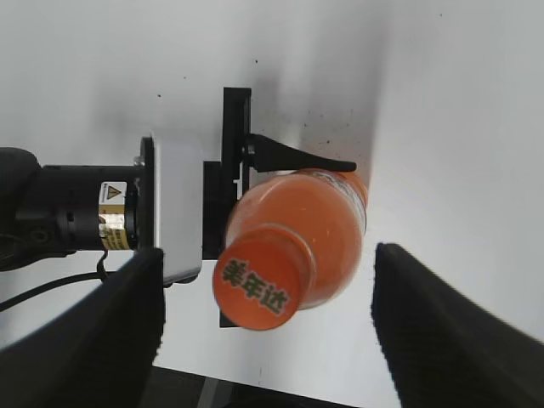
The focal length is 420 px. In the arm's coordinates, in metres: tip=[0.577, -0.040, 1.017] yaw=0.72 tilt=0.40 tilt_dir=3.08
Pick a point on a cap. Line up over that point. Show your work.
Cap: at (257, 287)
Going straight down, the gripper lands at: (272, 272)
Error right in the image ≈ -0.004 m
Error up in the image ≈ -0.005 m
Image right, in the arm's axes = (cos(yaw), sin(yaw)) = (cos(0.72), sin(0.72)) = (0.752, 0.659)
Image up, in the arm's axes = (-sin(yaw), cos(yaw)) = (-0.659, 0.752)
Move = error right * image right + error up * image up = -0.004 * (0.752, 0.659) + (-0.005) * (-0.659, 0.752) = (0.000, -0.006) m
Goal = tip + move = (0.577, -0.040) + (0.000, -0.006) = (0.577, -0.046) m
Distance to move = sqrt(0.000^2 + (-0.006)^2) = 0.006 m
Lined up before the move (within 0.02 m)? 0.006 < 0.02, so yes
